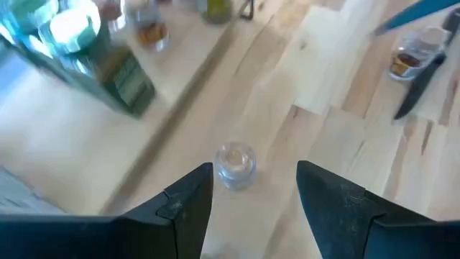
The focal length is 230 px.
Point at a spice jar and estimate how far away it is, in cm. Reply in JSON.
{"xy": [419, 47], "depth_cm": 25.6}
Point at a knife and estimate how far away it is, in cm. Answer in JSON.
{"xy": [419, 85], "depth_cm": 29.1}
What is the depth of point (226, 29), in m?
0.303
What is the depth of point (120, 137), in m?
0.248
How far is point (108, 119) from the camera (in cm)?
25.8
